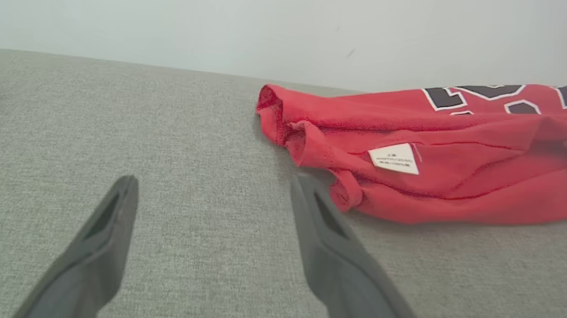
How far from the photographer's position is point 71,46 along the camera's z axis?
538mm

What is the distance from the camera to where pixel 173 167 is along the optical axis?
0.249 m

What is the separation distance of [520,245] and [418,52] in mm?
459

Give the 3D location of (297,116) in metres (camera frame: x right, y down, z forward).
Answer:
(0.010, -0.031, 0.284)

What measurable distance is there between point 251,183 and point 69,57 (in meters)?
0.277

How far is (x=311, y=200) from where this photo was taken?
0.100 m

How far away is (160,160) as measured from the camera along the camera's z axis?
251mm

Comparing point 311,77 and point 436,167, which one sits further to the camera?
point 311,77

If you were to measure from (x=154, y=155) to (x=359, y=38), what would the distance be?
0.470 metres

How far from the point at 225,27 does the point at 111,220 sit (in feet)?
1.776

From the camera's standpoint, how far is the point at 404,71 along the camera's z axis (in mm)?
679

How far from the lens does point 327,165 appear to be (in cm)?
24.2

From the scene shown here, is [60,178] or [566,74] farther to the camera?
[566,74]

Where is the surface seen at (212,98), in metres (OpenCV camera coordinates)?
(-0.066, -0.057, 0.355)

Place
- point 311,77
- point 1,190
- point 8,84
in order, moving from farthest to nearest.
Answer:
point 311,77 → point 8,84 → point 1,190

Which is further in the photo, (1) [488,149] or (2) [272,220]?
(1) [488,149]

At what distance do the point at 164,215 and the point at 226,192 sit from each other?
0.147 ft

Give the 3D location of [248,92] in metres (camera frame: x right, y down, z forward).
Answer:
(-0.036, -0.068, 0.389)

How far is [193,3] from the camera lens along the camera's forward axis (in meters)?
0.550

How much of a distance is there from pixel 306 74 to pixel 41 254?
1.752ft

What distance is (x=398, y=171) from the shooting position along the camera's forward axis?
0.825 feet

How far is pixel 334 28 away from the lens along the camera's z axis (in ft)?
2.028

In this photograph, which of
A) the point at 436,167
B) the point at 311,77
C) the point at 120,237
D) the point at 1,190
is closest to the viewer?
the point at 120,237
